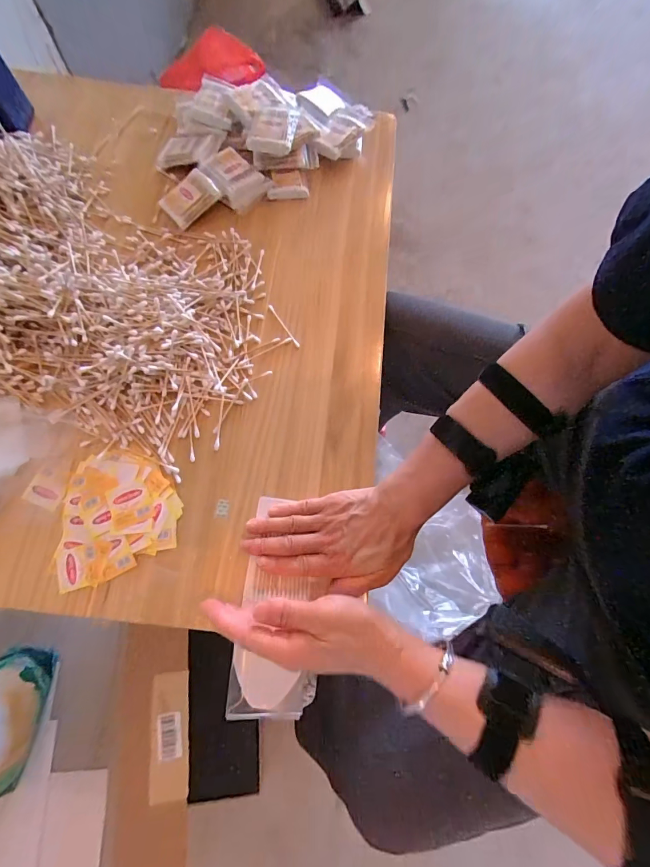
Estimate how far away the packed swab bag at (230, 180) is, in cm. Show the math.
Edges: (216, 153), (256, 203)
True span ≈ 9.4 cm
Apparent span = √((256 − 216)² + (203 − 153)²) = 64 px
Focal length ≈ 380 px
Depth = focal length × true span ÷ apparent span = 380 × 9.4 ÷ 64 = 55.8 cm
